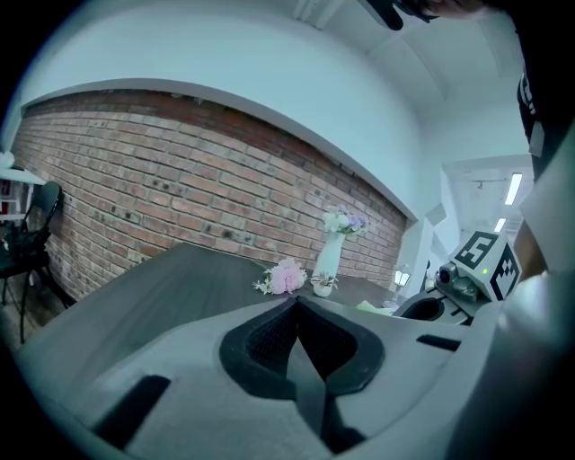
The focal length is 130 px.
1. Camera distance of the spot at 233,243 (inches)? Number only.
23.6
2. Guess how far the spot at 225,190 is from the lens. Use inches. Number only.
22.4
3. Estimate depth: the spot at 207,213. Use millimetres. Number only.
546
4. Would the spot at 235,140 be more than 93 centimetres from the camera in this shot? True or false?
False
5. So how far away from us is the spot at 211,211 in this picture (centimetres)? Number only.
55.3
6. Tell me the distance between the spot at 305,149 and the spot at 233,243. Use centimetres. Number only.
63.0
